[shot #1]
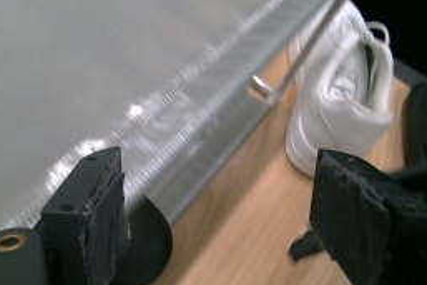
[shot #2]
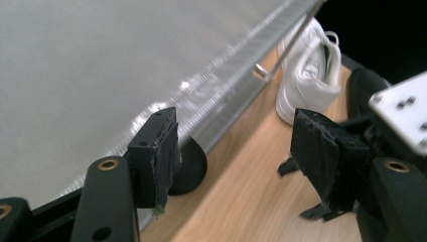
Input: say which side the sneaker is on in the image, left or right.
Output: right
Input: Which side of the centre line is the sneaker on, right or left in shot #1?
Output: right
